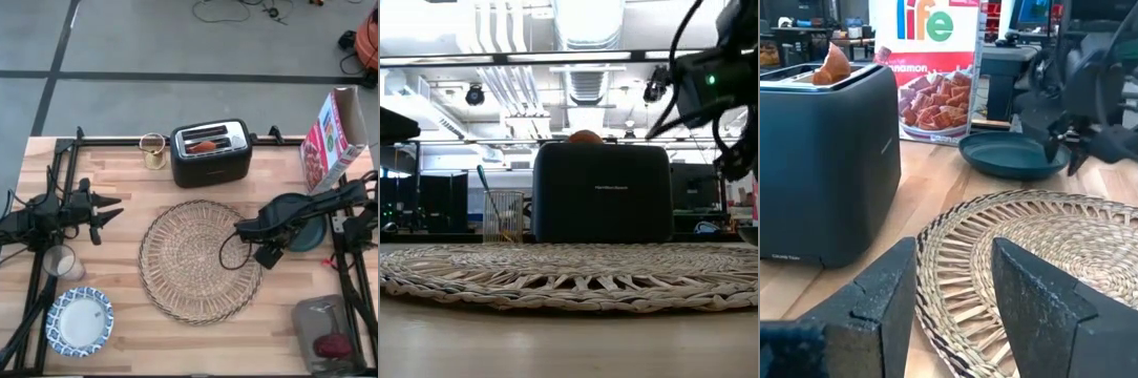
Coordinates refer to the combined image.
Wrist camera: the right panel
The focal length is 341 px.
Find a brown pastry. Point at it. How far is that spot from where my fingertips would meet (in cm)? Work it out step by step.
Where the fingertips would meet: at (955, 251), depth ≈ 11.0 cm
Brown pastry: at (832, 64), depth ≈ 32.2 cm
Forward = object depth - fingertip depth = 32.2 - 11.0 = 21.2 cm
Right of the fingertips ≈ -9.7 cm
Down from the fingertips ≈ -14.1 cm
Distance = √(forward² + right² + down²) = √(21.2² + (-9.7)² + (-14.1)²) = 27.2 cm
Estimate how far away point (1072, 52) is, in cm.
38.3
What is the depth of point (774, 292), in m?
0.316
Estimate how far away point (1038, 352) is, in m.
0.072
